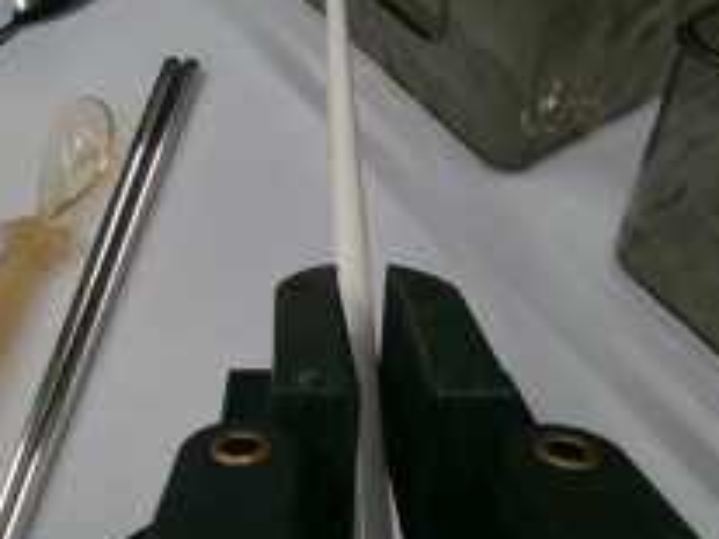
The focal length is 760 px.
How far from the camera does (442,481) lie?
2.93 inches

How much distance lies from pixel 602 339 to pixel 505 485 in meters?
0.152

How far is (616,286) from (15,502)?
17.4cm

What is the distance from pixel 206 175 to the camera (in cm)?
25.6

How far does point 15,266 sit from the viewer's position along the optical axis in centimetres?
22.6

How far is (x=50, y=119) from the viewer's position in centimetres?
27.9

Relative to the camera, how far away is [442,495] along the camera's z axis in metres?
0.075

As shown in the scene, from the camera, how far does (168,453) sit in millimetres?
195

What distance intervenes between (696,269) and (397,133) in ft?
0.349

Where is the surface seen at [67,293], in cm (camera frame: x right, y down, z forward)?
(-9.1, 0.8, 22.9)

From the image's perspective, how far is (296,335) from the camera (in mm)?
84

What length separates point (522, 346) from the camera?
8.27 inches

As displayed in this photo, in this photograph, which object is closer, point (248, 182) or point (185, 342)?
point (185, 342)

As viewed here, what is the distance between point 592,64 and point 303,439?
0.188 m

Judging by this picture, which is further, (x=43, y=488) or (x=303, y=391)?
(x=43, y=488)

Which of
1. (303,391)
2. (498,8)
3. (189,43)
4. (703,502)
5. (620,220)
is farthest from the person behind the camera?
(189,43)

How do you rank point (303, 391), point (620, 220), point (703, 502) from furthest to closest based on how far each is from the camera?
1. point (620, 220)
2. point (703, 502)
3. point (303, 391)

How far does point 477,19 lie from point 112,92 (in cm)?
14.6

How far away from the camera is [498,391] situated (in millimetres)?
74

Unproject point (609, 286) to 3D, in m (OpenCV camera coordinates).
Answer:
(0.070, 0.005, 0.221)

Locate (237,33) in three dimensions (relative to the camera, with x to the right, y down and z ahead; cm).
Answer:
(-5.0, -9.6, 30.3)

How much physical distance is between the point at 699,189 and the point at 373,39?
13.4 cm

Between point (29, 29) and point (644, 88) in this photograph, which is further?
point (29, 29)
